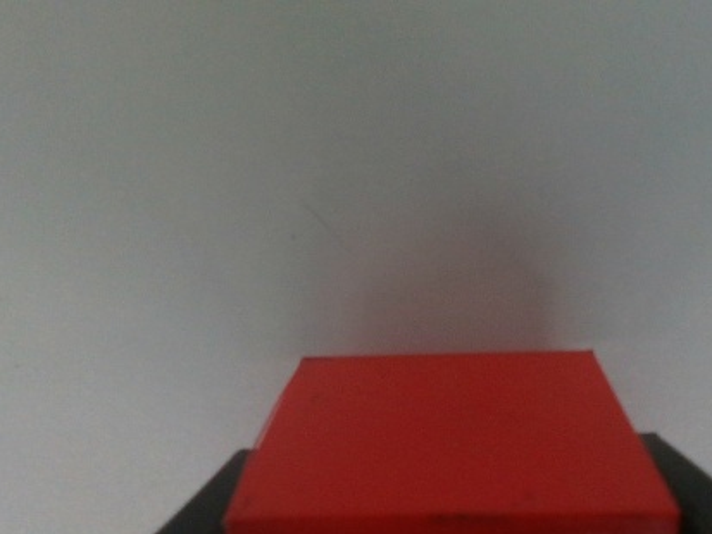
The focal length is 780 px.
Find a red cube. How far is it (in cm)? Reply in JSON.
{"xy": [454, 496], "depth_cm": 9.3}
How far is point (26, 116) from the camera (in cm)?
12.7
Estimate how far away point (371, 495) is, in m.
0.093
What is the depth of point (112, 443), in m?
0.143
